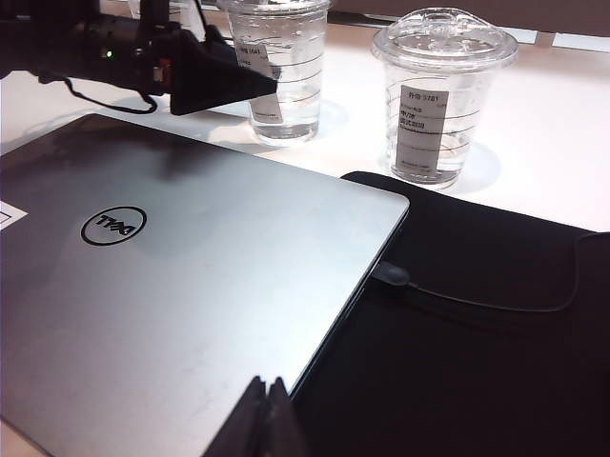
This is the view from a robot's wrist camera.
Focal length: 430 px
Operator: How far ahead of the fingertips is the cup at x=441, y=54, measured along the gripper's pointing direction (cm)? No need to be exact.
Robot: 23 cm.
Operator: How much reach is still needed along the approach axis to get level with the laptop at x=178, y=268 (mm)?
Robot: 134 mm.
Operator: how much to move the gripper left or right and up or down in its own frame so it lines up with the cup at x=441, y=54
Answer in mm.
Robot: 87 mm to the right; 31 mm up.
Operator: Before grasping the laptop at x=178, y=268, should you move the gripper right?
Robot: Nope.
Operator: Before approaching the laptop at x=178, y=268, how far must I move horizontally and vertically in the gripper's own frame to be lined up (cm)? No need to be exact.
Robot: 7 cm to the left; 7 cm down.
